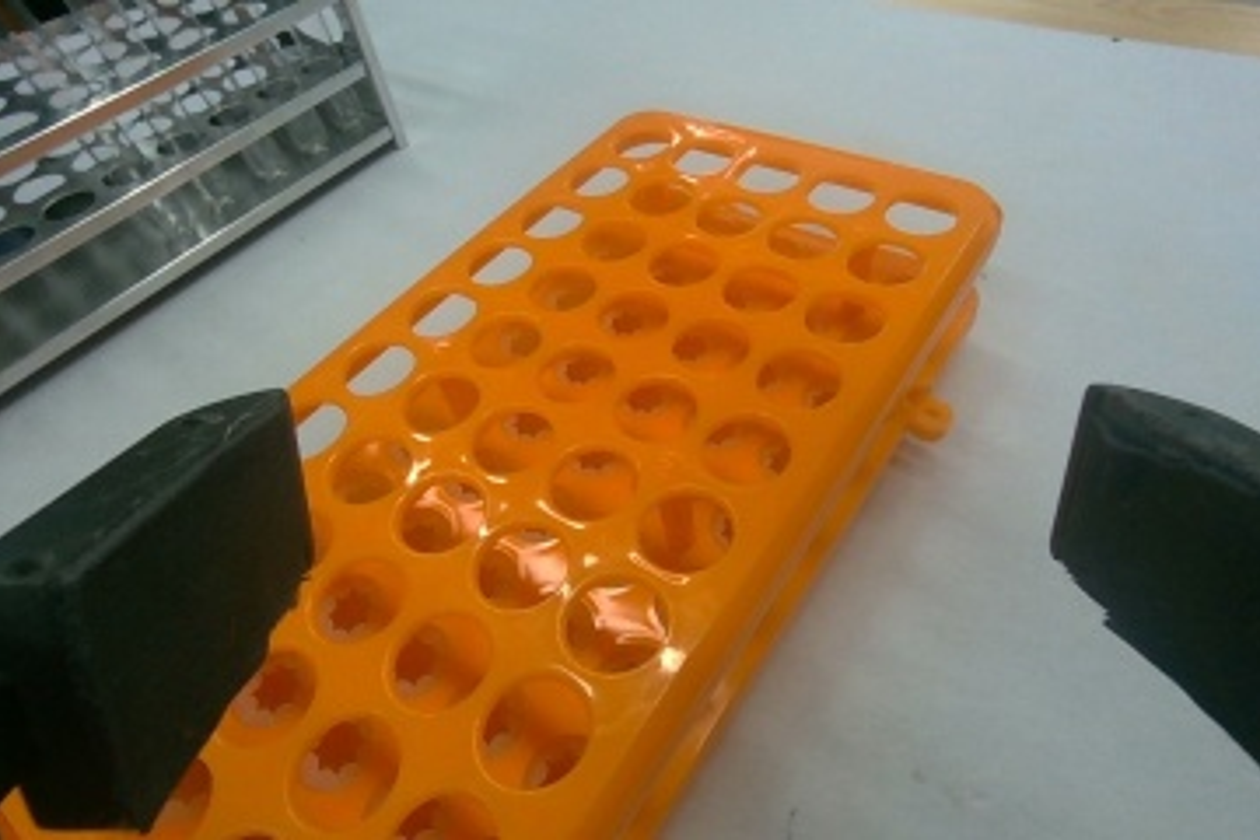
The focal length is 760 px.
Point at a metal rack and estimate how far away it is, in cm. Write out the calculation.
Location: (103, 148)
Edges: (1, 47), (156, 292)
Size in pixels = sqrt((156 - 1)^2 + (292 - 47)^2) = 290 px
Real size ≈ 11.0 cm
Depth = focal length * real size / size in pixels = 760 * 11.0 / 290 = 28.8 cm
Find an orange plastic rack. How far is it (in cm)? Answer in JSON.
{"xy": [607, 421], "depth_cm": 16.5}
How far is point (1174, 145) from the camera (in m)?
0.280
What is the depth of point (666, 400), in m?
0.173
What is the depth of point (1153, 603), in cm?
7.1
